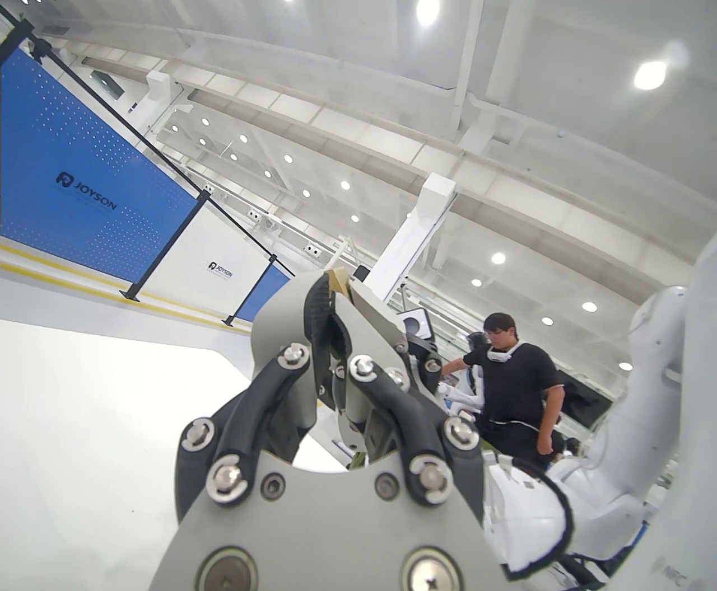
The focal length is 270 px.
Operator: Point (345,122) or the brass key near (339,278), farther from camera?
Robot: My answer is point (345,122).
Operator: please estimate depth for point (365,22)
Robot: Estimated at 3.90 m.
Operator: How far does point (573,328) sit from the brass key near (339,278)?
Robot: I get 7.89 m.
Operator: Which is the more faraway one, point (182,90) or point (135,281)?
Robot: Point (182,90) lies farther out.
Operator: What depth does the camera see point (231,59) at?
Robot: Point (231,59) sits about 5.91 m away.
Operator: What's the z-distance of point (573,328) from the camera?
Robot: It's about 5.88 m away.
